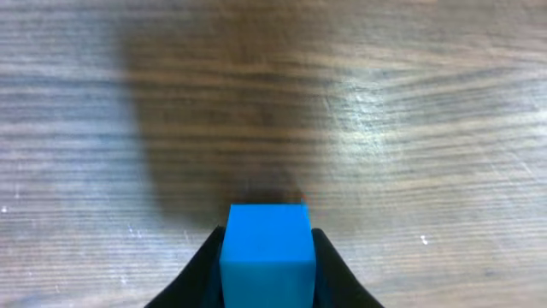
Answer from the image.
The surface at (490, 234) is 0.0 cm above the table.
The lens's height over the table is 8.2 cm.
